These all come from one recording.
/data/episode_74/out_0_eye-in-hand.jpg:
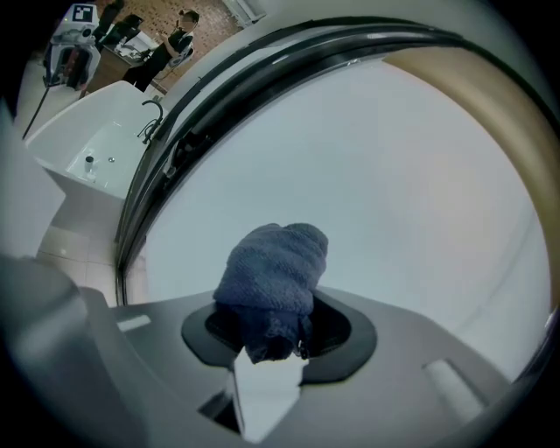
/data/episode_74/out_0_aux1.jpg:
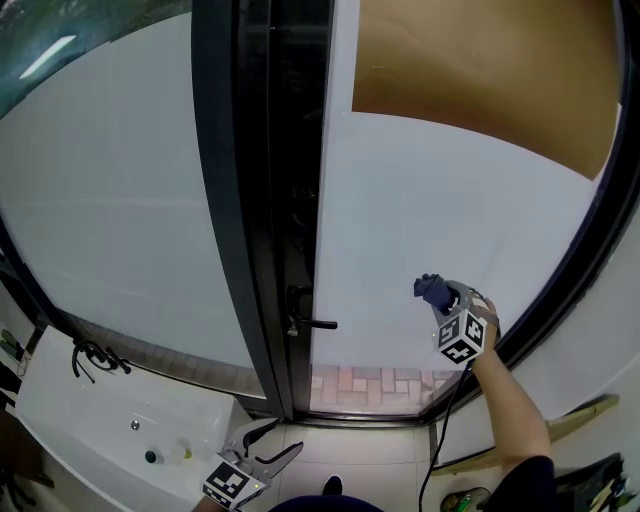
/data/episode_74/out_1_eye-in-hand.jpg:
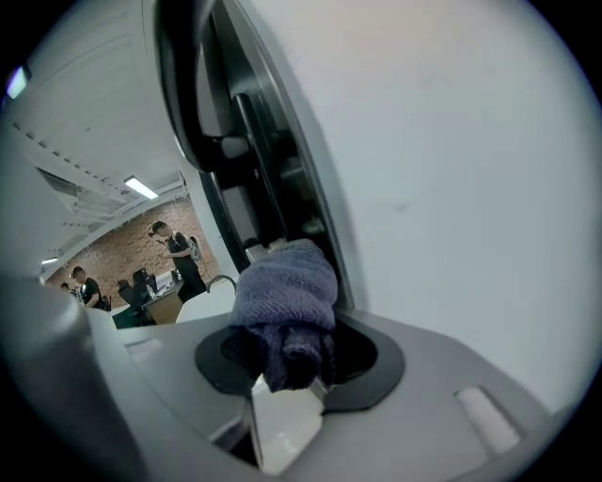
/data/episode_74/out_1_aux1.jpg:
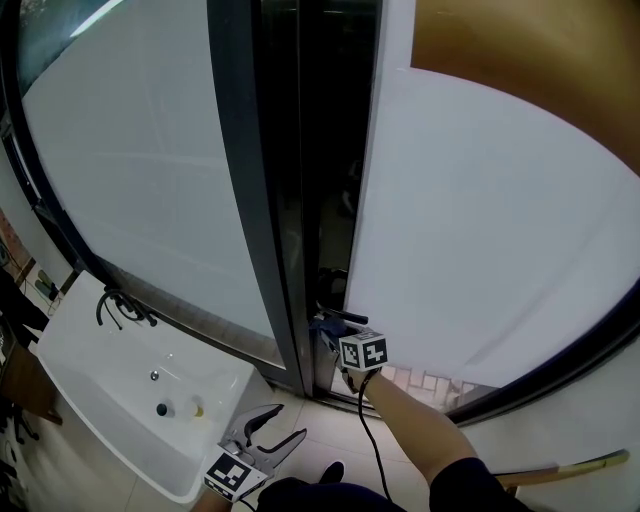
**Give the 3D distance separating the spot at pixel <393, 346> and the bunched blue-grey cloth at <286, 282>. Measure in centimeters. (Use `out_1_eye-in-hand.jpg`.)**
roughly 6.5 cm

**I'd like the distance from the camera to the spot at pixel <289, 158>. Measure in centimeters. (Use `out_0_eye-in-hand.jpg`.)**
roughly 15.1 cm

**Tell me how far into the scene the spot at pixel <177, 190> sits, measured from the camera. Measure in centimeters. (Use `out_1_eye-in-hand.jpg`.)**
roughly 268.7 cm

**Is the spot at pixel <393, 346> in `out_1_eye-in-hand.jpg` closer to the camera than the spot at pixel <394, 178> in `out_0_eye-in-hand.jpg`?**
yep

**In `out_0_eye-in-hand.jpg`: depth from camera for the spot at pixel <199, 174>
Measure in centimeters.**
roughly 25.0 cm

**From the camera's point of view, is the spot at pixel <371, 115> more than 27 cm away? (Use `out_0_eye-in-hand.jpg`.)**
nope

